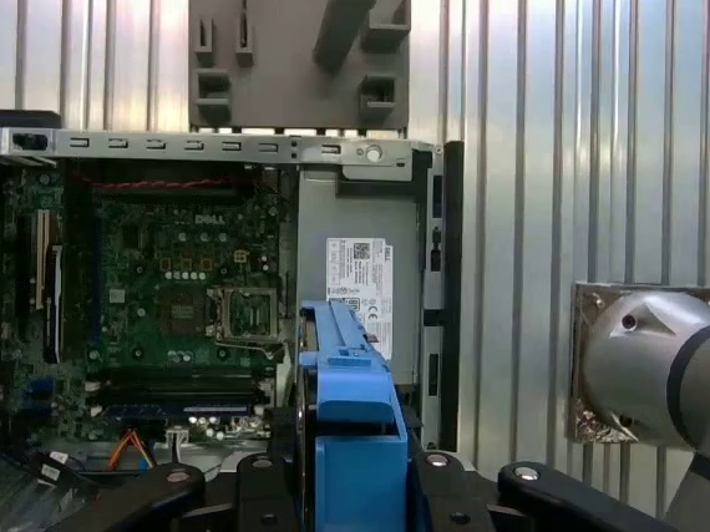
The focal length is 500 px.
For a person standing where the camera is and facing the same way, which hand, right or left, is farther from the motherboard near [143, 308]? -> right
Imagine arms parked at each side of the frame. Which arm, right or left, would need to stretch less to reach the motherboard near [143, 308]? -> left
